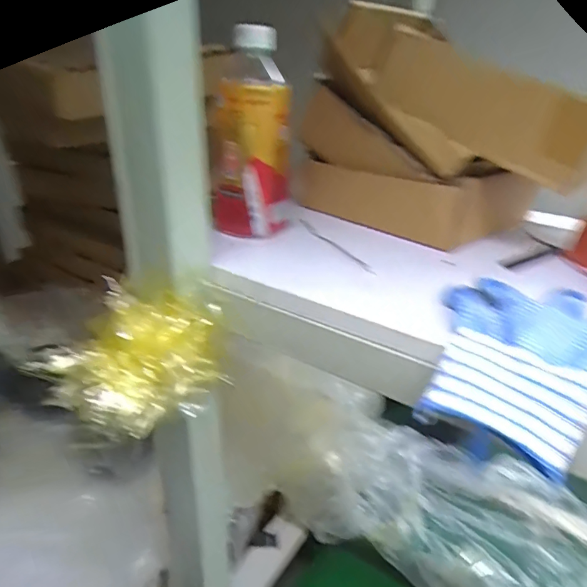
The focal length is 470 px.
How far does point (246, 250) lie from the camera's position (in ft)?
1.50

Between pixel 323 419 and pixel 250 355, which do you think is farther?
pixel 323 419

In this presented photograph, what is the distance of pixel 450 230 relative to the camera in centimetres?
46.6

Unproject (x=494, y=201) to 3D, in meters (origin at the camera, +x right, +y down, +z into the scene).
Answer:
(0.203, -0.093, 0.477)

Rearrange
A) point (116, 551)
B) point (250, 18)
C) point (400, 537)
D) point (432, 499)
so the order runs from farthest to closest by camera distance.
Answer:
point (432, 499) > point (400, 537) > point (116, 551) > point (250, 18)

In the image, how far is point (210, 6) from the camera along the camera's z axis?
0.32m

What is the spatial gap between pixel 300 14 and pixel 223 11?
15.7cm

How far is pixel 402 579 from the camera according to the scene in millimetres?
704

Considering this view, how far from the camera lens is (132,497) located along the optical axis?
2.190 feet

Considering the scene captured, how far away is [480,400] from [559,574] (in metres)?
0.61

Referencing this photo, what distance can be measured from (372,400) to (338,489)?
166 millimetres

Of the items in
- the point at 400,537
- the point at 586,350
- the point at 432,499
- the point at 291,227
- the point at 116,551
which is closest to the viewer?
the point at 586,350

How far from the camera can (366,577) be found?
2.350 feet

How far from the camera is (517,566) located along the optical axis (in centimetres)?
70.0

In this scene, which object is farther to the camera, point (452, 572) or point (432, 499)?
point (432, 499)

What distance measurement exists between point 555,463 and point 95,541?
630 millimetres

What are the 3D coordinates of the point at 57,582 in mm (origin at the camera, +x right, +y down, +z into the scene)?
(-313, 383, 625)

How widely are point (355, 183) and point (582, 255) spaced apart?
23.3cm

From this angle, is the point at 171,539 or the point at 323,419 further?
the point at 323,419

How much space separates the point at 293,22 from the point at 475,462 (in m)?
0.73

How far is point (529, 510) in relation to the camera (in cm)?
77.8

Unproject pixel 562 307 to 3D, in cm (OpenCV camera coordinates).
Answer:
(18.8, 1.0, 32.9)

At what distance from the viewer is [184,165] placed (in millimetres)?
318
